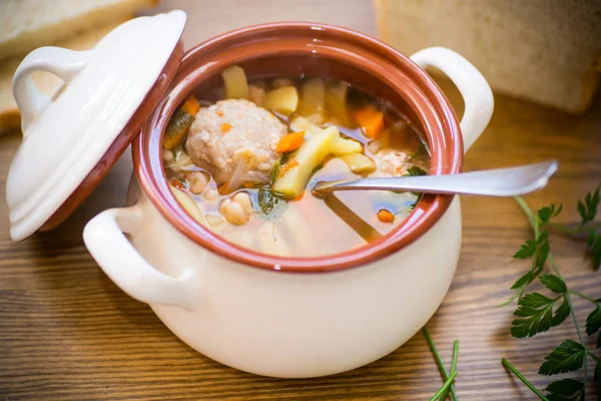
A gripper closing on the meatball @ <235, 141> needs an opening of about 0.038m.
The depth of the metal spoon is 0.371m.
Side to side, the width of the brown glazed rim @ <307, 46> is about 0.136m.
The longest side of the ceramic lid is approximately 0.110m.
